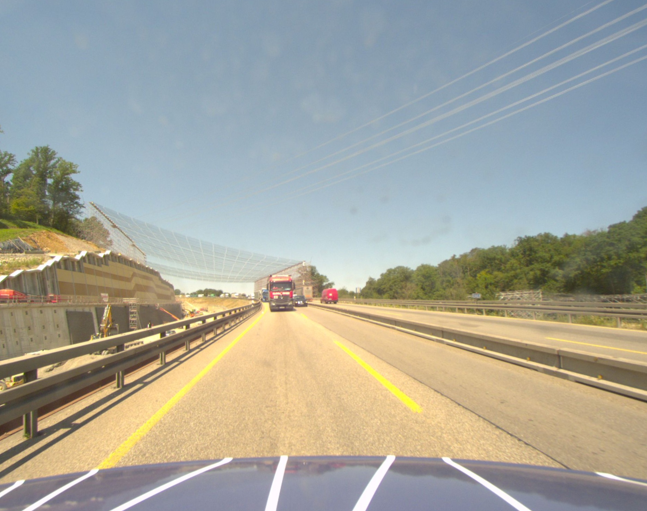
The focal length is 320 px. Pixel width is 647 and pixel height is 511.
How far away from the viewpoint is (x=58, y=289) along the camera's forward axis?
50.9 meters

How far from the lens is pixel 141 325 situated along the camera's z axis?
233 ft

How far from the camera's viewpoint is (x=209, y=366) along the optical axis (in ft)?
23.8

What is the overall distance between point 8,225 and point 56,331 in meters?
50.8

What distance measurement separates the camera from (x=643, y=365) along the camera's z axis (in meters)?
7.41

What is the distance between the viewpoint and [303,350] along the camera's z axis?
9364mm

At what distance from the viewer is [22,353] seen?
36.1 m

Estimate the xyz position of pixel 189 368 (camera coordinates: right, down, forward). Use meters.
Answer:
(-3.29, 2.74, 7.06)

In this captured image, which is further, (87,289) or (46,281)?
(87,289)

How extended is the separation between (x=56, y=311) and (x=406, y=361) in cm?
5761

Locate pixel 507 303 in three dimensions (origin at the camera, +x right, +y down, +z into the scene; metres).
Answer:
(10.27, 2.87, 19.27)

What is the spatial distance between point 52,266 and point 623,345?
70688 mm

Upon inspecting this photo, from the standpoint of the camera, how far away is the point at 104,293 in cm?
5907

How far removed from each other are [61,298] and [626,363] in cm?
6933

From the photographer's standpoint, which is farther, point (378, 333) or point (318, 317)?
point (318, 317)

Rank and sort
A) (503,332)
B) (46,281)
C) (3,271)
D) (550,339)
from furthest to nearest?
(46,281)
(3,271)
(503,332)
(550,339)

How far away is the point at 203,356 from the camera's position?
8386mm

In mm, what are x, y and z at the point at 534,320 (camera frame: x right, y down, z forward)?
(10553, 3428, 17233)

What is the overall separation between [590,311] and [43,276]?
68.1 m

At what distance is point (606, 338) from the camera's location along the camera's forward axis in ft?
35.8

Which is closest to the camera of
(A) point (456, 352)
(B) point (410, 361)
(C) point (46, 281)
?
(B) point (410, 361)

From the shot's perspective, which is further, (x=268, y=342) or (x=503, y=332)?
(x=503, y=332)

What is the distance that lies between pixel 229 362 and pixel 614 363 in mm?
8786
